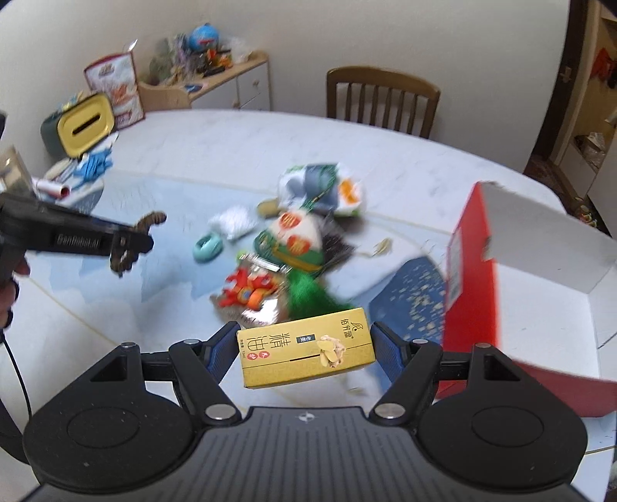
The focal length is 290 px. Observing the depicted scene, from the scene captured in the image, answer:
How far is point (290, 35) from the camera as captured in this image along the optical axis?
96.5 cm

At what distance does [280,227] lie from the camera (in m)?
0.291

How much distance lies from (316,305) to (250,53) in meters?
1.211

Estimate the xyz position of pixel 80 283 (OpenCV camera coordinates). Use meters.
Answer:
(-0.314, 0.036, 0.313)

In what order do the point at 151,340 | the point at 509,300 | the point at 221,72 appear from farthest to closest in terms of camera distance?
1. the point at 221,72
2. the point at 509,300
3. the point at 151,340

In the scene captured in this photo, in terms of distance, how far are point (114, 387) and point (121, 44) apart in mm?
1135

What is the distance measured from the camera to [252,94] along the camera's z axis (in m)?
1.047

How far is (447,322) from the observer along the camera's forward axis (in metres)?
0.271

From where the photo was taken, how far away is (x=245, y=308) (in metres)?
0.255

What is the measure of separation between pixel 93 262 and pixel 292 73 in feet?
3.798

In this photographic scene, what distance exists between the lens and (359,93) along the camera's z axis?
1021mm

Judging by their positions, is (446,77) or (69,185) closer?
(69,185)

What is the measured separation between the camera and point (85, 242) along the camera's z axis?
13.8 centimetres

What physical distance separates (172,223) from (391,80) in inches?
38.60

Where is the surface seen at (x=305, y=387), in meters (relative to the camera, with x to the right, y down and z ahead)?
(0.000, 0.117, 0.241)

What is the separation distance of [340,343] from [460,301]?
17.9cm

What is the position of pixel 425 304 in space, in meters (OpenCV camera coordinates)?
(0.132, 0.052, 0.297)

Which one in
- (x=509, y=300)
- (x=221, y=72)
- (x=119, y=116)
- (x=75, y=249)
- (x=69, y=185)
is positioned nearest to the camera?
(x=75, y=249)

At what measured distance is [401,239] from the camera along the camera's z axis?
362 mm

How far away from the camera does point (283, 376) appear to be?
12.2 centimetres

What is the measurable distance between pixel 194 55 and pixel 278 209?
1.025m

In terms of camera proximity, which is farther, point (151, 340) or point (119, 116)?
point (119, 116)
